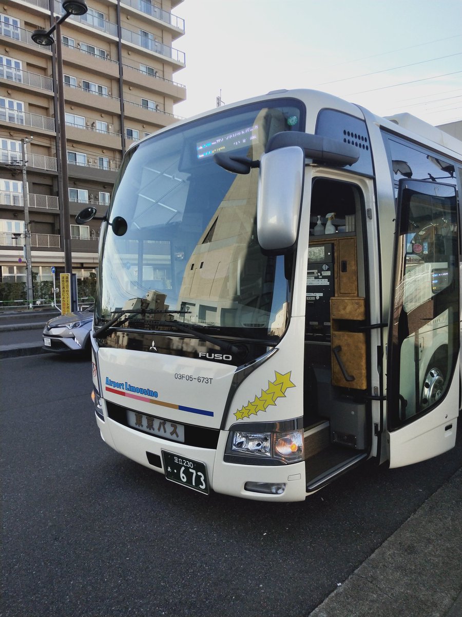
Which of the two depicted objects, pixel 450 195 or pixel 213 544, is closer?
pixel 213 544

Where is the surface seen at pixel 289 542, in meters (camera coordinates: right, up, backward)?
(0.39, -1.53, -2.77)

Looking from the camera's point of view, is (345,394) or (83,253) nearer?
(345,394)

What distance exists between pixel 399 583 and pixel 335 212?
112 inches

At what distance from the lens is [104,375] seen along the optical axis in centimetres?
337

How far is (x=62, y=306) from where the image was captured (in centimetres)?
1345

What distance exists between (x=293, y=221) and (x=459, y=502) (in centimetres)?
253

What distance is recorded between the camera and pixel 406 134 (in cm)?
371

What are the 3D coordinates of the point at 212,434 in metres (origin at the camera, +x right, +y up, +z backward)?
(-0.12, -0.80, -2.69)

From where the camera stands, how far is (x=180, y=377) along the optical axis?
279 centimetres

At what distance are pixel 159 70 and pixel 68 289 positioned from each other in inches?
1478

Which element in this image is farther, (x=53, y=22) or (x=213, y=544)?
(x=53, y=22)

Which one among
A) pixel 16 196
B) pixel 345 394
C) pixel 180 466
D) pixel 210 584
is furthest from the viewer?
pixel 16 196

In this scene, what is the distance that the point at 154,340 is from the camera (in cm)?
296

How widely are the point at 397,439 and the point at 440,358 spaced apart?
96 centimetres

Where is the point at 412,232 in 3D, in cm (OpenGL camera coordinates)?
(136, 57, -317)

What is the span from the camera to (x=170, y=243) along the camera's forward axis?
3068 millimetres

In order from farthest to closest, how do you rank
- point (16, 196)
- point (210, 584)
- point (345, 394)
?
point (16, 196), point (345, 394), point (210, 584)

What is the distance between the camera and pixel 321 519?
9.93 ft

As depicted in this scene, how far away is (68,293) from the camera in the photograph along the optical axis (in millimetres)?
13289

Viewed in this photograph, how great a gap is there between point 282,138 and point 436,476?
122 inches

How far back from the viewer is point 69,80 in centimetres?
3647

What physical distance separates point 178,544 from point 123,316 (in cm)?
160
